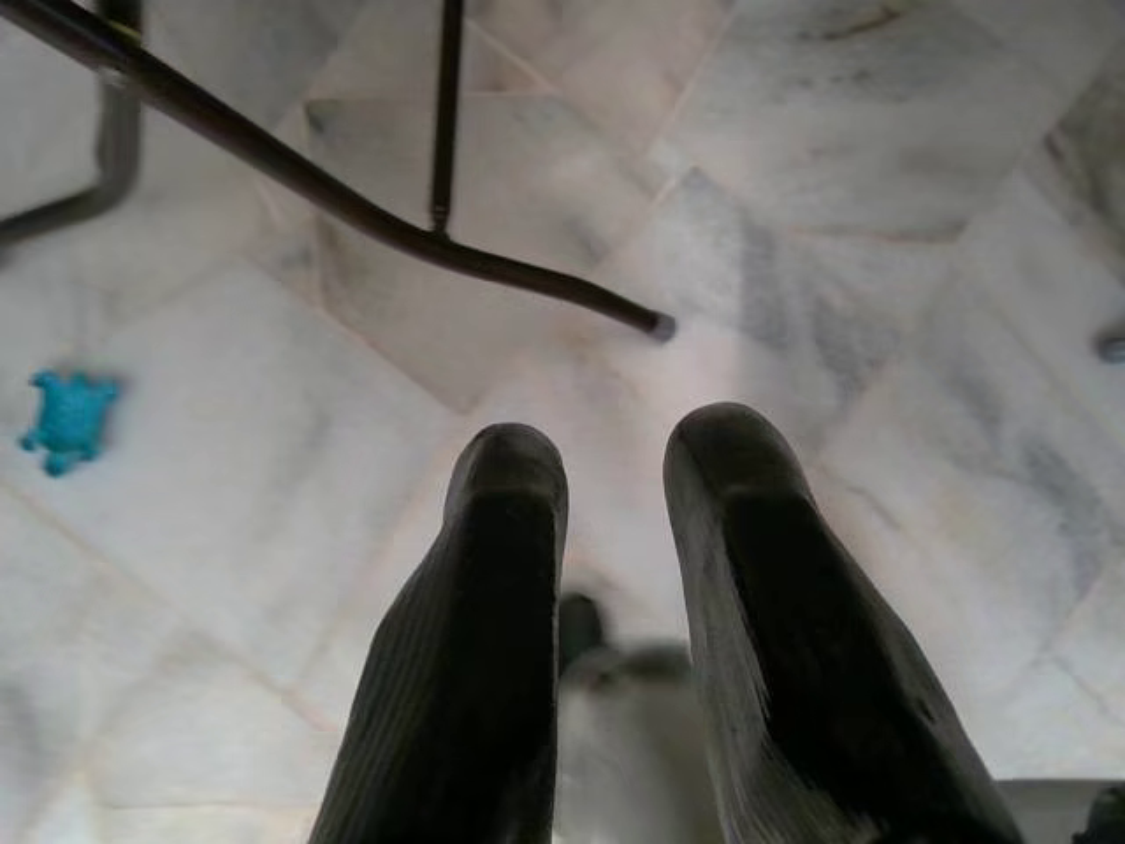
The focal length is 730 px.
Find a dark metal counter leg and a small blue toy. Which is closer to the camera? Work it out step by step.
Dark metal counter leg: pixel (354, 196), depth ≈ 44.8 cm
Small blue toy: pixel (69, 417), depth ≈ 63.3 cm
Compare the depths: 44.8 < 63.3
Closer: dark metal counter leg
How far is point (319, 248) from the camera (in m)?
0.66
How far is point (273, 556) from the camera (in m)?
0.63
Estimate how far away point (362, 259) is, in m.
0.66
